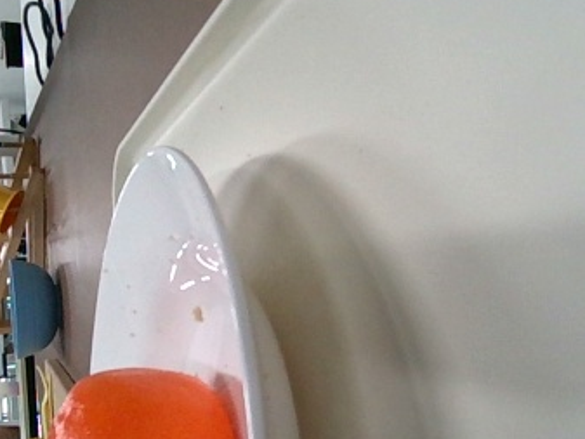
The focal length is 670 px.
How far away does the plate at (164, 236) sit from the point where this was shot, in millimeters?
The camera is 259 millimeters from the plate at (164, 236).

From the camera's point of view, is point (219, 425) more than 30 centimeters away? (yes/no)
No

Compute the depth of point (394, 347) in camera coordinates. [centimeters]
That's 15.9 centimeters.

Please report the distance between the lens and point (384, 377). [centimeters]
The depth is 16.4 centimeters.

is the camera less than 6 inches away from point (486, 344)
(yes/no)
Yes

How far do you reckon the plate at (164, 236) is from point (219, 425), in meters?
Somewhere around 0.081 meters.

